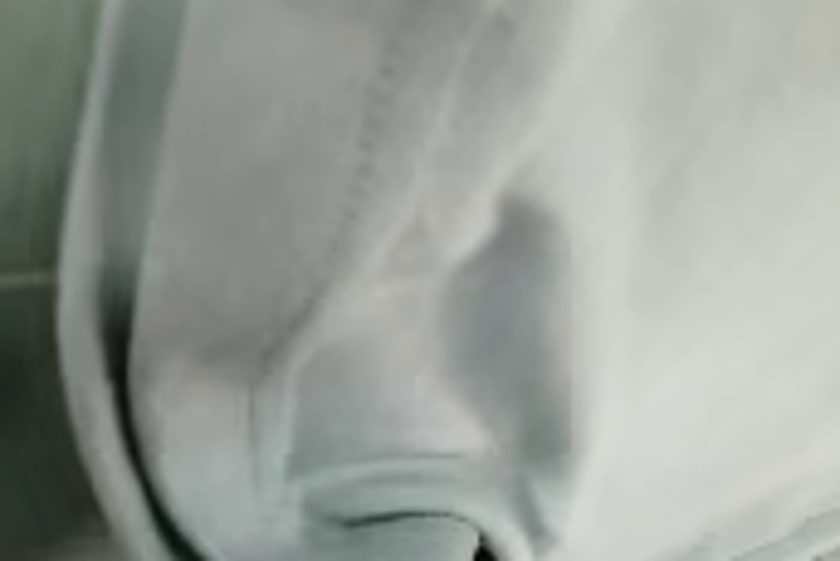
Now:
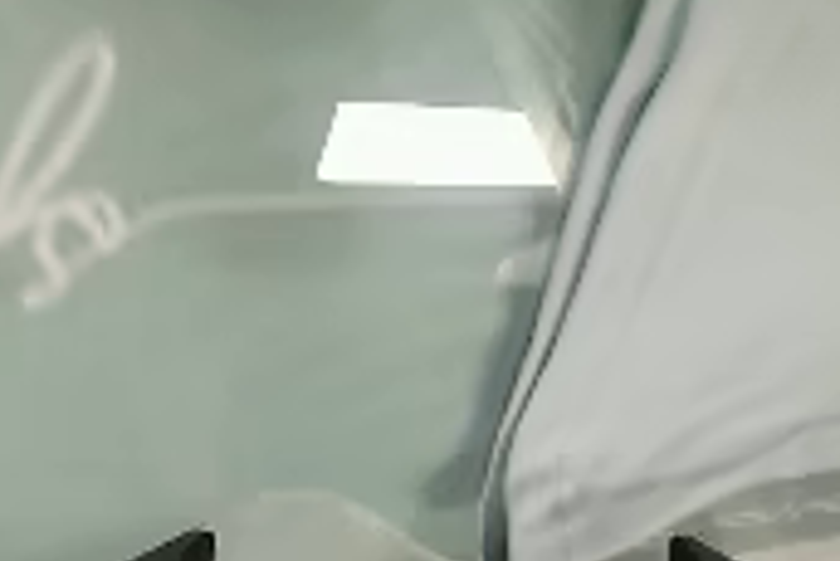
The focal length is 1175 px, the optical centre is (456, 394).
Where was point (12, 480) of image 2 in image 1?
out of view
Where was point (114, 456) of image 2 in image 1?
out of view
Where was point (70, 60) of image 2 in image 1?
out of view
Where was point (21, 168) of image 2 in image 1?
out of view
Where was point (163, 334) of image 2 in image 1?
out of view
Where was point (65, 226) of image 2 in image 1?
out of view
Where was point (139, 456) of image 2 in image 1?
out of view
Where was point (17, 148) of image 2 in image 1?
out of view
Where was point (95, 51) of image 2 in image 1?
out of view
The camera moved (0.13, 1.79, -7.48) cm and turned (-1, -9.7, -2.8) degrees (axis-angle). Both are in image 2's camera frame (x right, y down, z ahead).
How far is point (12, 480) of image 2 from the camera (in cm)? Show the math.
Same point in image 1: out of view, so can't triangulate
Depth by eye ~ 19.7 cm
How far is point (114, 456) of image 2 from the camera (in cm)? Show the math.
Same point in image 1: out of view, so can't triangulate
Depth by eye ~ 20.3 cm
